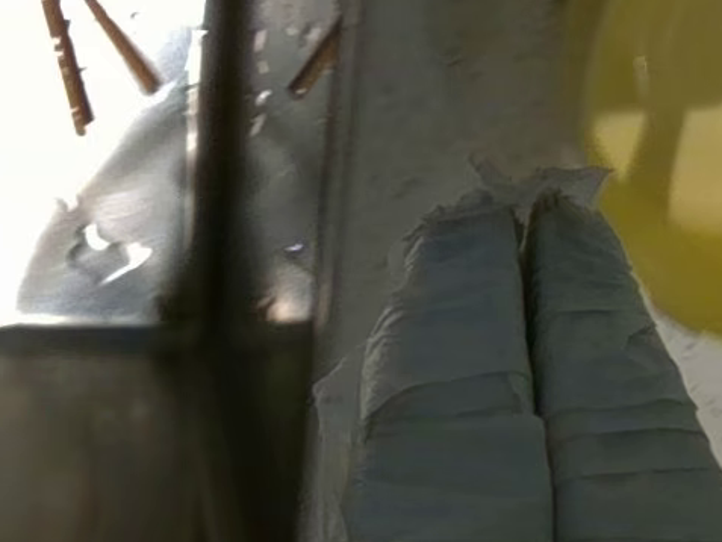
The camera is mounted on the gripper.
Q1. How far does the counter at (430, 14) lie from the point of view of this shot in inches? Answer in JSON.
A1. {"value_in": 8.5}

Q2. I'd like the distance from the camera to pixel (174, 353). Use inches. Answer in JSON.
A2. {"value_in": 18.3}

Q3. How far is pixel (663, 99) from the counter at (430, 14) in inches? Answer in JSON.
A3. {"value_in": 2.3}

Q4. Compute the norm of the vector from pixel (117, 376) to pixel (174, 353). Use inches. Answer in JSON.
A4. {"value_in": 1.1}

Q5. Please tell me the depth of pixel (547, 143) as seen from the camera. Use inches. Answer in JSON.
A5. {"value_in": 9.1}

